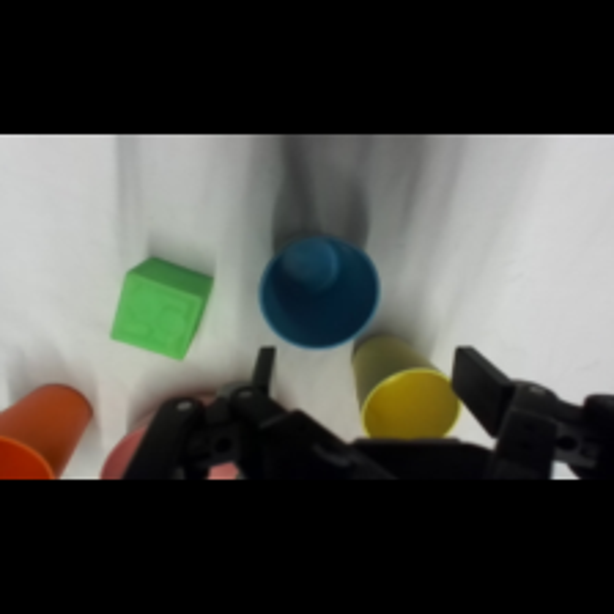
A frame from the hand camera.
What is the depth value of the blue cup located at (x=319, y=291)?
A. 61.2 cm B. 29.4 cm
B

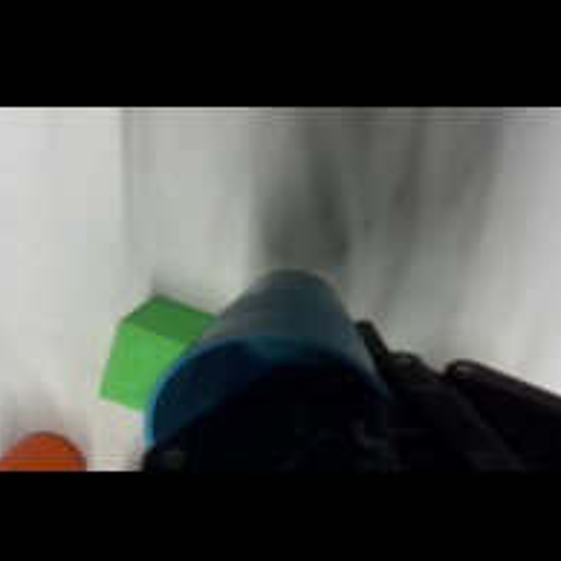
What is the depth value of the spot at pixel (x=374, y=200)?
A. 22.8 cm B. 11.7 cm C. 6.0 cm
A

